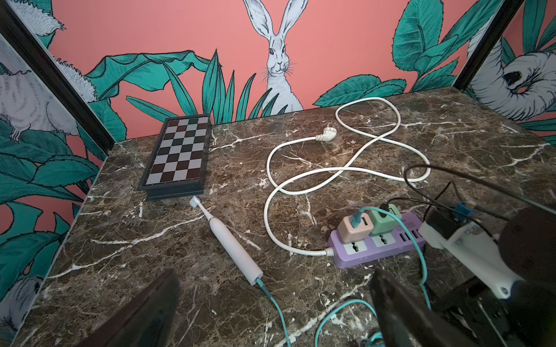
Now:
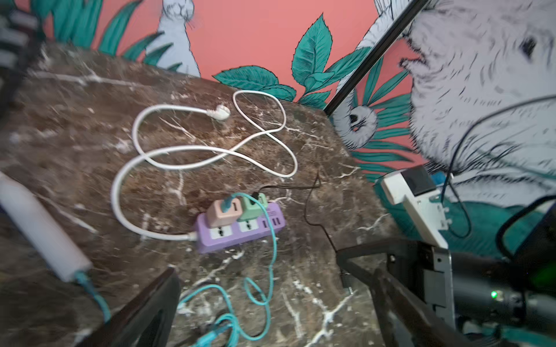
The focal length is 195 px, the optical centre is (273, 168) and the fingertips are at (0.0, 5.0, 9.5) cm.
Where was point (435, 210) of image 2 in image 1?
out of view
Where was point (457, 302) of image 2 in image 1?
out of view
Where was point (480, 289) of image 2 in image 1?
out of view
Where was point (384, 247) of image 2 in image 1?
out of view
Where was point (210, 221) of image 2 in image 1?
[343, 237]
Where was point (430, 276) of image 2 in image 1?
out of view
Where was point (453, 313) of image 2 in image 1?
out of view
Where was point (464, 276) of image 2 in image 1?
out of view
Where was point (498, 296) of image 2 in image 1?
out of view
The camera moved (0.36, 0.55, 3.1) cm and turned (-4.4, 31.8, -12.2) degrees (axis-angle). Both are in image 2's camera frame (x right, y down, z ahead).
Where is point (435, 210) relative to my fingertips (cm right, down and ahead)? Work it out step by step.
In image 1: out of view, so can't triangulate
Depth ~ 22.1 cm
Right of the camera ~ 18.5 cm
Down from the camera ~ 4.5 cm
From the fingertips = (right, down, depth) - fingertips = (18.5, 4.5, 22.1) - (0.0, 5.0, 9.5) = (18.5, -0.5, 12.6) cm
If I closed now, would that point be between the fingertips? no
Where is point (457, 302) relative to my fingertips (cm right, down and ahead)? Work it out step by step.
In image 1: out of view, so can't triangulate
Depth ~ 18.0 cm
Right of the camera ~ 17.0 cm
Down from the camera ~ 11.6 cm
From the fingertips = (right, down, depth) - fingertips = (17.0, 11.6, 18.0) - (0.0, 5.0, 9.5) = (17.0, 6.6, 8.5) cm
If I closed now, would that point be between the fingertips? no
